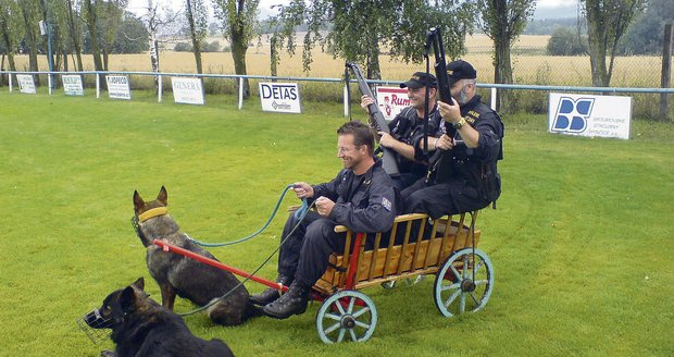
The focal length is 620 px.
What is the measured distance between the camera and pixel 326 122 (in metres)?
17.4

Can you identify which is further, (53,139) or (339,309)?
(53,139)

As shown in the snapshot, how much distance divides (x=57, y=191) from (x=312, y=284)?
7.22 meters

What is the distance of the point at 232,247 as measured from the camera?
748cm

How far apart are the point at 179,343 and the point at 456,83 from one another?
9.77 ft

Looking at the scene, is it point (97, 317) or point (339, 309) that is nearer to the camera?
point (97, 317)

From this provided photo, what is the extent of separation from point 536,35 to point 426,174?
79.3ft

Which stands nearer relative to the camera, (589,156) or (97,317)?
(97,317)

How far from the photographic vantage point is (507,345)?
494 centimetres

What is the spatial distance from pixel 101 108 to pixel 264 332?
62.9 feet

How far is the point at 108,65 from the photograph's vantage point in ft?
131

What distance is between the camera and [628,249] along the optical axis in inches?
283

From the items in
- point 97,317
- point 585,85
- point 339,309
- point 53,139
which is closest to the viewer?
point 97,317

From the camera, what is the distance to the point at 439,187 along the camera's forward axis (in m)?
5.16

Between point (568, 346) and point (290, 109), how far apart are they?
15034 mm

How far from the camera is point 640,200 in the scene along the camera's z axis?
30.1 feet

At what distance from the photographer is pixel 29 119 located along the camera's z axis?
19.7m

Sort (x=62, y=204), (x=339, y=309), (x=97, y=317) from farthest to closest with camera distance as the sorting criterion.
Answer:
(x=62, y=204) → (x=339, y=309) → (x=97, y=317)

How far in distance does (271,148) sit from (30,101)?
16.4 meters

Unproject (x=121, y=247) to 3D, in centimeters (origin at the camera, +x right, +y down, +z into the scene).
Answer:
(-259, 83, 746)

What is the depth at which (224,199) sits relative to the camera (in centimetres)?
974

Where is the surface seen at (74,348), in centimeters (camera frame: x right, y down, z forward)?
(-208, 135, 494)

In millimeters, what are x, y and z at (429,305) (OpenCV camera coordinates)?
(865, 1179, 5793)
